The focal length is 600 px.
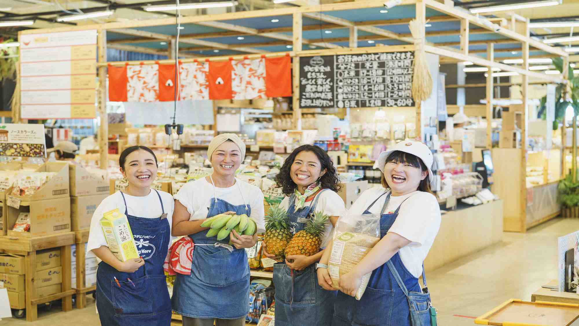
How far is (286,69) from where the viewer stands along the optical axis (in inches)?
298

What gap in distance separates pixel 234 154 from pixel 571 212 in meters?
11.1

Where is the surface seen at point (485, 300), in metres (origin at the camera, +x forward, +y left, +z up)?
(6.13, -2.02, -1.41)

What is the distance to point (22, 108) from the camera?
339 inches

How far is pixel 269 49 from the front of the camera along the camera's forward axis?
484 inches

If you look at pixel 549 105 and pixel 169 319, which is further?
pixel 549 105

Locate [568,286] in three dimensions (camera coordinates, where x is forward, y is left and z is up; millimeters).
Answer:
(3631, -1698, -749)

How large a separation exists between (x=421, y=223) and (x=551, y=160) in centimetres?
1129

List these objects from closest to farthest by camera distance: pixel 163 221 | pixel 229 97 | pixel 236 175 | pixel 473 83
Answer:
pixel 163 221 < pixel 236 175 < pixel 229 97 < pixel 473 83

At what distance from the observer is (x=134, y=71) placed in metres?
8.54

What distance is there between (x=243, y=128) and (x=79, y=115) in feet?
12.5

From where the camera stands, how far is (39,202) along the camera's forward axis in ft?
17.6

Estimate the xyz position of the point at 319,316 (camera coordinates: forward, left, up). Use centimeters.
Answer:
(310, -15, -80)

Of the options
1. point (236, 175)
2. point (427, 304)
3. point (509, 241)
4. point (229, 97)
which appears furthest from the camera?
point (509, 241)

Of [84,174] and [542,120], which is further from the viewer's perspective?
[542,120]

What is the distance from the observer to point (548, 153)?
12.2m

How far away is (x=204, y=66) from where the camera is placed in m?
8.12

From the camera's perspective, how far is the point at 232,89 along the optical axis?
7992 mm

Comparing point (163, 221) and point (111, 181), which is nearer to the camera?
point (163, 221)

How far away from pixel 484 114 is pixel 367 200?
12.8m

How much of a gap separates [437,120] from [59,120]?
14.0 meters

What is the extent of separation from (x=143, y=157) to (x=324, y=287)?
125 centimetres

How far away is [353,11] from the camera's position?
25.7ft
